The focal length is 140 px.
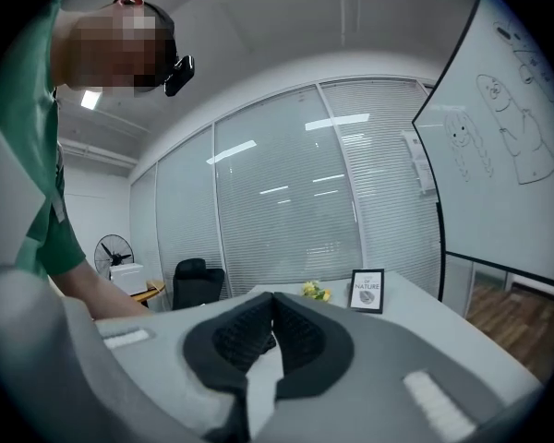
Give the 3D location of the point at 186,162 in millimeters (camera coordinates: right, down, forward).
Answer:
(-1048, -683, 1368)

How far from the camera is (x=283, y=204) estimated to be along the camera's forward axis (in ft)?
3.39

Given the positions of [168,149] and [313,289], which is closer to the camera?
[313,289]

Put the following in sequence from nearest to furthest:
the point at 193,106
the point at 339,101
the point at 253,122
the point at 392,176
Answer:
the point at 392,176, the point at 339,101, the point at 253,122, the point at 193,106

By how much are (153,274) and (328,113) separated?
2.82 meters

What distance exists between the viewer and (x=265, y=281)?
1.06 meters

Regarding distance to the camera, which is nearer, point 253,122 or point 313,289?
point 313,289

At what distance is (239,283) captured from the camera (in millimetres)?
1122

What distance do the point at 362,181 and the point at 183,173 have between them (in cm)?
176.5

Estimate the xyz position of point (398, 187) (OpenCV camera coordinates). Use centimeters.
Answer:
(85.9, -24.0, 79.3)

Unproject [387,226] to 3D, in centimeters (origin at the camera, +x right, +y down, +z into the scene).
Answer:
(75.8, 3.3, 81.5)

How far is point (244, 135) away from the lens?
1157 mm

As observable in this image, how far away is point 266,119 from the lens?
3.613ft

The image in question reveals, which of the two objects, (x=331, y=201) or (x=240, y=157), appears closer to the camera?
(x=331, y=201)

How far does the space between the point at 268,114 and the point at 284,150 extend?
444mm

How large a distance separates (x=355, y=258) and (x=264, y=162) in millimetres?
1006

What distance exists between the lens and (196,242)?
4.158ft

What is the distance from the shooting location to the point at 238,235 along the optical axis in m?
1.13

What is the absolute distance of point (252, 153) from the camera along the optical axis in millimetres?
1123

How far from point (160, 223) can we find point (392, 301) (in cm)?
228.8

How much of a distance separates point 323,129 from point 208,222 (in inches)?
50.63

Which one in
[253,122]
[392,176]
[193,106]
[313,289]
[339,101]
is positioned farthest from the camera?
[193,106]

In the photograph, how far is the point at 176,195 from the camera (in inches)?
54.52
